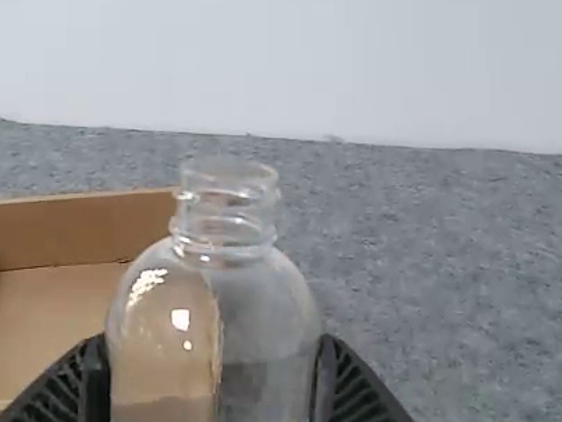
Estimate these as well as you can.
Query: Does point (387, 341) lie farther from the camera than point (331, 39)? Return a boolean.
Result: false
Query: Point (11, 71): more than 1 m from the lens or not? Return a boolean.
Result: false
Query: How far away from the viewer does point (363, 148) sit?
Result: 0.560 m
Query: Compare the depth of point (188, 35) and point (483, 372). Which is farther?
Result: point (188, 35)
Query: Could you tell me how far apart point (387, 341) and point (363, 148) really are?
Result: 0.216 m
